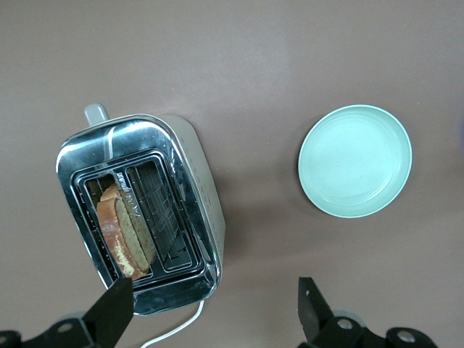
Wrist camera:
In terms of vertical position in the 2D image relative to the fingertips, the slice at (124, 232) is further up.
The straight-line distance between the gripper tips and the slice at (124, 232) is 17 cm.
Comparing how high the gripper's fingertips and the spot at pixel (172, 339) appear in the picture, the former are higher.
